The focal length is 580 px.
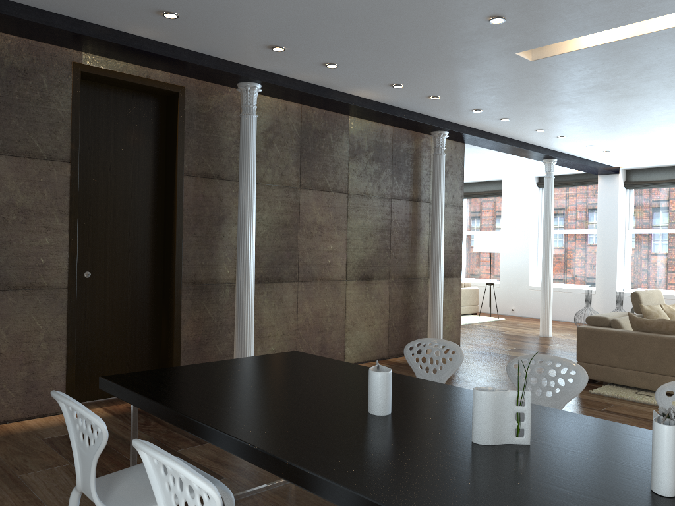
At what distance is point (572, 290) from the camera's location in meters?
11.6

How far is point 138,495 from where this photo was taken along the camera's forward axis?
2.16 m

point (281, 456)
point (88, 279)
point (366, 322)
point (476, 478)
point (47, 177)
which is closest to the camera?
point (476, 478)

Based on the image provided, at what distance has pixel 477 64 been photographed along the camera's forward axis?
509 centimetres

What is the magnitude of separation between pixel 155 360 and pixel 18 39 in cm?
289

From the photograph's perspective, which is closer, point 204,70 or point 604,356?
point 204,70

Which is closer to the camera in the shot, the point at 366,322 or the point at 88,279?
the point at 88,279

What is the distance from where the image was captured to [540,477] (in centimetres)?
163

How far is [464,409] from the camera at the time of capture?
233cm

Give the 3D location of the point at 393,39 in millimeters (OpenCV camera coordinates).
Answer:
(432, -1658, 4531)

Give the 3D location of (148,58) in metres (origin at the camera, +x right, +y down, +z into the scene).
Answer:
(-1.56, -1.60, 4.81)

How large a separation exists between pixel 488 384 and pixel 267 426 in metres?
4.42

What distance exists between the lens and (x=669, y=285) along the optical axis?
10660mm

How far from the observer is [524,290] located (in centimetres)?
1240

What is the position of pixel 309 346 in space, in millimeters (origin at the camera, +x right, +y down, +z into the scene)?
(-307, 1029, 6403)

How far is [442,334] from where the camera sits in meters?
8.04

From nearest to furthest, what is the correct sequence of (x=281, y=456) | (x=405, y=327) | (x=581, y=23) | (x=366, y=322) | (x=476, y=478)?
(x=476, y=478), (x=281, y=456), (x=581, y=23), (x=366, y=322), (x=405, y=327)

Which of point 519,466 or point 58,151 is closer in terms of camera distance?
point 519,466

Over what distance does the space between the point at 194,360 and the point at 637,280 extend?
900cm

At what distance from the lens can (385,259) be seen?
7.22 m

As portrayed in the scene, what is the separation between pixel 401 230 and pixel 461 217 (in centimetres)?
133

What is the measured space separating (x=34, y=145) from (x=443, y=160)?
15.7 feet

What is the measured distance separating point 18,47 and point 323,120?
3071 millimetres
